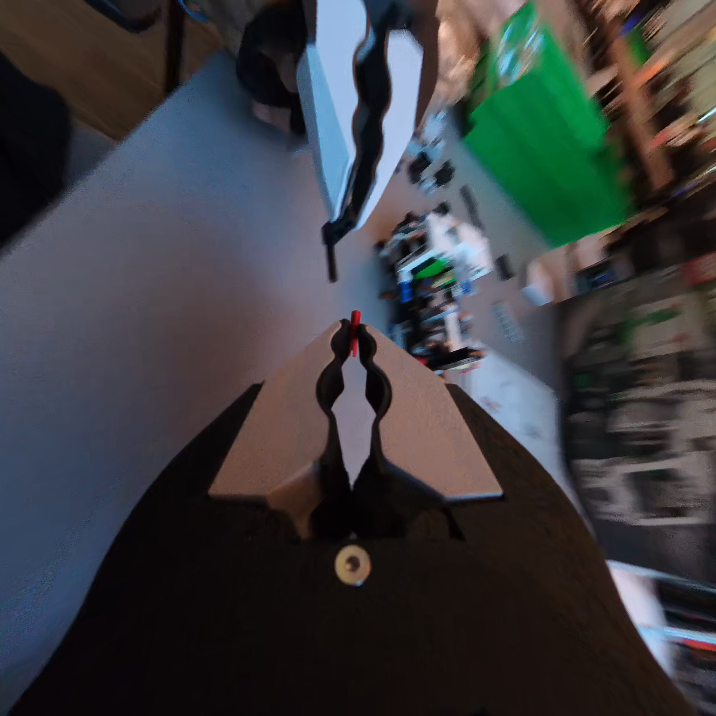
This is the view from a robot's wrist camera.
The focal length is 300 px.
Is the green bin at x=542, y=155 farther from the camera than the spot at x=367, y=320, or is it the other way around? the green bin at x=542, y=155
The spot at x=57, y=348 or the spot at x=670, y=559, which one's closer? the spot at x=57, y=348
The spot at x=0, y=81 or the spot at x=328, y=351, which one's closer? the spot at x=328, y=351
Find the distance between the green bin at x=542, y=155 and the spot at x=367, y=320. about 38.5 centimetres
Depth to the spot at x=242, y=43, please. about 14.7 centimetres
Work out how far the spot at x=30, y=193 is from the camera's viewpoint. about 23.5 centimetres
